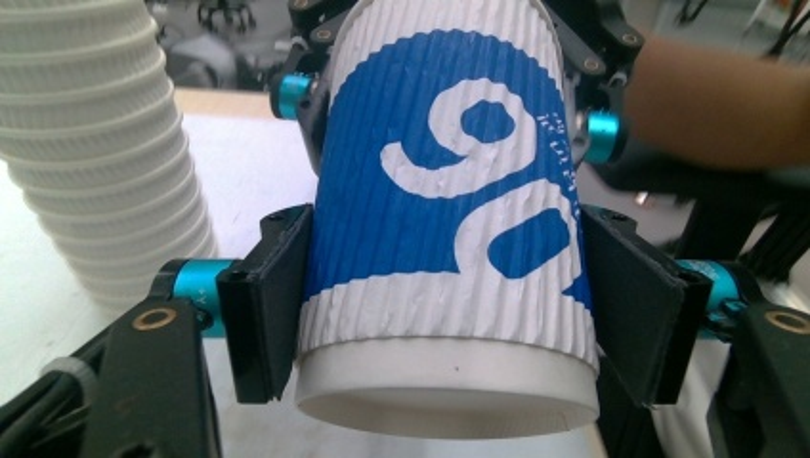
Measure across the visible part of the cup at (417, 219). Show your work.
True span ≈ 5.8 cm
Opposite edges: (314, 219), (579, 219)
Apparent span = 579 - 314 = 265 px
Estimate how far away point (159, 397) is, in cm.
5.2
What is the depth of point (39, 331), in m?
0.248
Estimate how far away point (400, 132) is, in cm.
8.8
